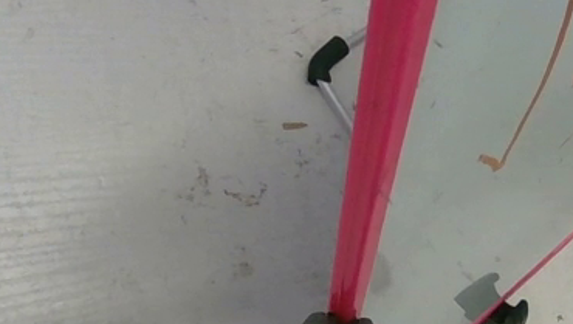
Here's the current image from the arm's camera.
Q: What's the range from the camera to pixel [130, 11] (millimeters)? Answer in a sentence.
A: Pixel [130, 11] sits about 307 mm away.
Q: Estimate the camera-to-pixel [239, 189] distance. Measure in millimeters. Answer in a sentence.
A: It's roughly 308 mm from the lens.
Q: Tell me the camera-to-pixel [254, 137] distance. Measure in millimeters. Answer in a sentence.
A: That's 316 mm.
